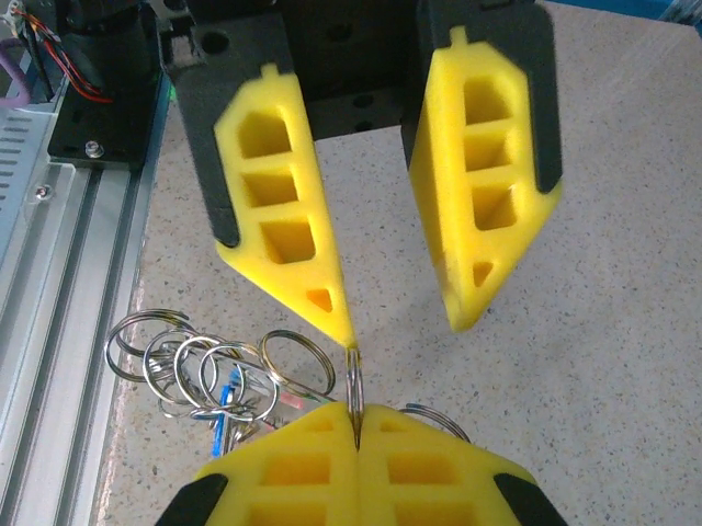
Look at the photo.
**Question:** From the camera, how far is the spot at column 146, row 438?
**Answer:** 27.1cm

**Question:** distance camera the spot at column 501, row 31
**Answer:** 9.1cm

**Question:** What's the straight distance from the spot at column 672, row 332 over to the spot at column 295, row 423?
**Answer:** 43.1cm

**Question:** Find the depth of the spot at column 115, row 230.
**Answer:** 32.7cm

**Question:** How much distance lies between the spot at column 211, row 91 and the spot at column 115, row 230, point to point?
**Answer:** 28.0cm

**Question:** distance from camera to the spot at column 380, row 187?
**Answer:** 39.3cm

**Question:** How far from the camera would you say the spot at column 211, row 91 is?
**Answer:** 9.1cm

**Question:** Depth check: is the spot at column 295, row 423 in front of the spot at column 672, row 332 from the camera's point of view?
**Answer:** yes

